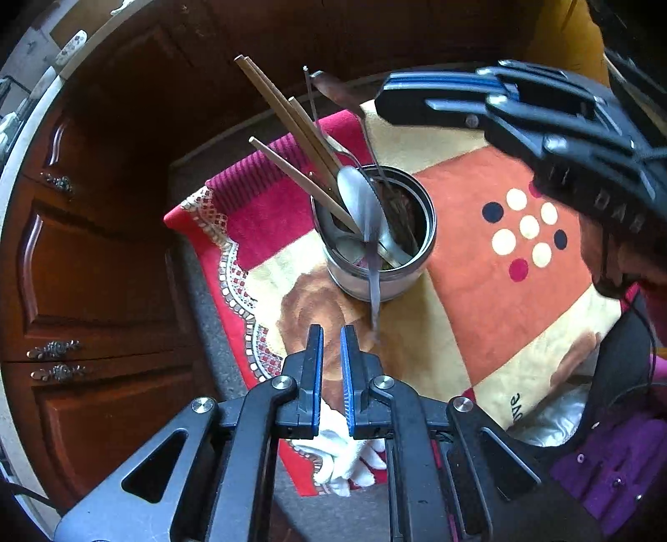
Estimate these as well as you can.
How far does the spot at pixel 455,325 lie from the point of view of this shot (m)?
roughly 0.265 m

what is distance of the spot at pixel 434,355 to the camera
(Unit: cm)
roughly 26.3 cm

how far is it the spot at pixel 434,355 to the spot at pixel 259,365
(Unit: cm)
roughly 20.9 cm

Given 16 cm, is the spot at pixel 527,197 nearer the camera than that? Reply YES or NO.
NO

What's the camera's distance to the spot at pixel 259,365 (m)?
roughly 0.295 m

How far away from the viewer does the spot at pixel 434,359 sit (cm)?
roughly 26.2 cm

